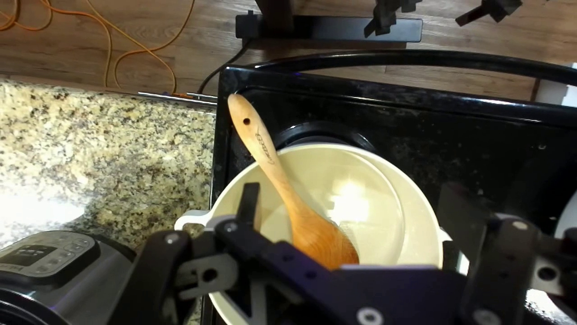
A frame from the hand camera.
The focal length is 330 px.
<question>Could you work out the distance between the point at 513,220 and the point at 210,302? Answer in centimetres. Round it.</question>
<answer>roughly 45 centimetres</answer>
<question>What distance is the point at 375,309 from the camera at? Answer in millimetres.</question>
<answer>Maybe 68 millimetres.</answer>
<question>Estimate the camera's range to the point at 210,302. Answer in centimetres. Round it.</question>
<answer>It's 48 centimetres away.</answer>
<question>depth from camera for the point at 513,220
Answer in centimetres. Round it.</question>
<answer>The camera is 12 centimetres from the point at 513,220.</answer>
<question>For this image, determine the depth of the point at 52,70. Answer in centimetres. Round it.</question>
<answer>Its depth is about 131 centimetres.</answer>
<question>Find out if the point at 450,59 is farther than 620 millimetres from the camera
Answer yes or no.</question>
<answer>No</answer>
